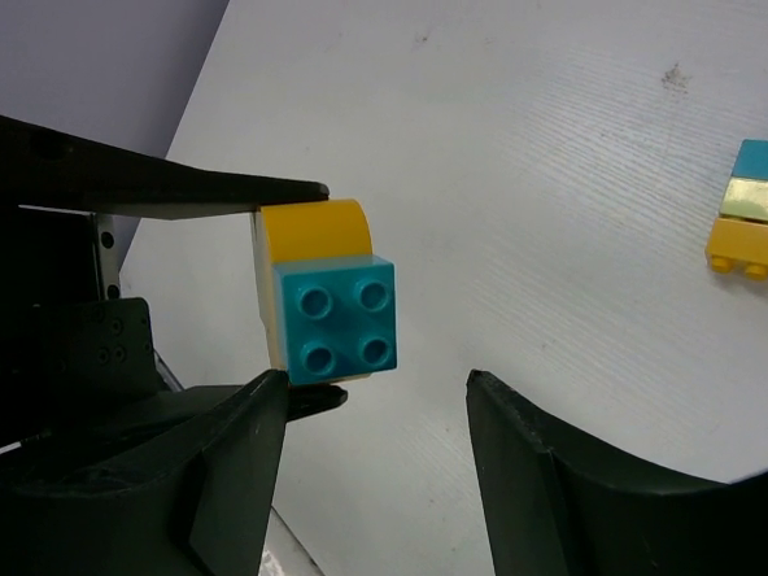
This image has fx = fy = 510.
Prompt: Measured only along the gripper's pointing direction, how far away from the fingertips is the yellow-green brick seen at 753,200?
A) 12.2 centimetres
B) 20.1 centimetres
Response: A)

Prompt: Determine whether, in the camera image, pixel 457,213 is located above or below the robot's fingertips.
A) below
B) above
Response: B)

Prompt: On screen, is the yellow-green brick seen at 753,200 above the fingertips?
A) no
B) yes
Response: B)

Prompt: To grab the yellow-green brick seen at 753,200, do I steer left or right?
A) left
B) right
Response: B)

